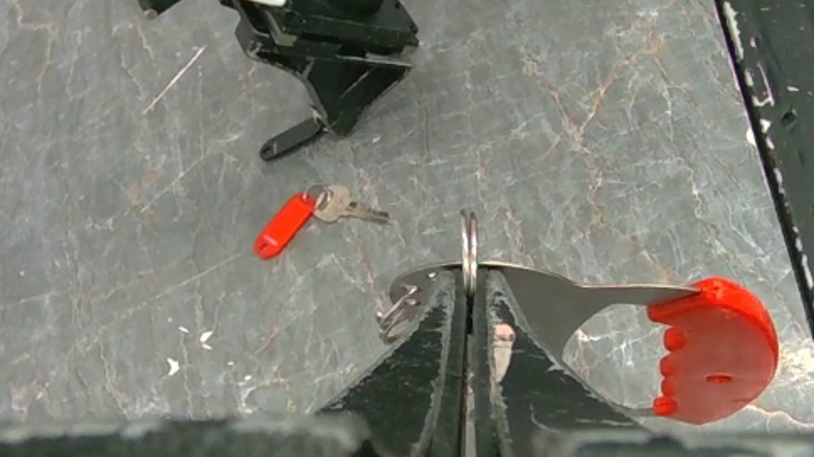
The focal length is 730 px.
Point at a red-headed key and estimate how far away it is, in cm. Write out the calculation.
Location: (718, 338)
Edge pixels: (668, 353), (778, 347)
Apparent size = sqrt((778 - 668)^2 + (353 - 347)^2) = 110 px
Actual size: about 2.6 cm
Distance = focal length * actual size / apparent size = 730 * 2.6 / 110 = 17.3 cm
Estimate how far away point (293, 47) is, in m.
0.375
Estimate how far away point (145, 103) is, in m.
0.543
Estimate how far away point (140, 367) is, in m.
0.431
